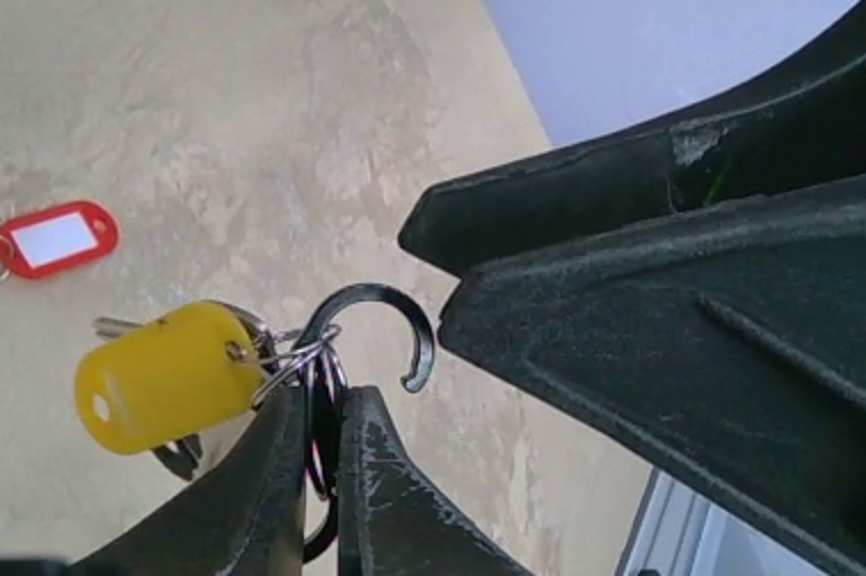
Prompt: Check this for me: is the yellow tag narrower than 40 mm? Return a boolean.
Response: True

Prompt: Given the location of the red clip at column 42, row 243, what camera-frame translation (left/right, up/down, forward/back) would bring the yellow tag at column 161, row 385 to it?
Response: Left by 74 mm, up by 27 mm, forward by 141 mm.

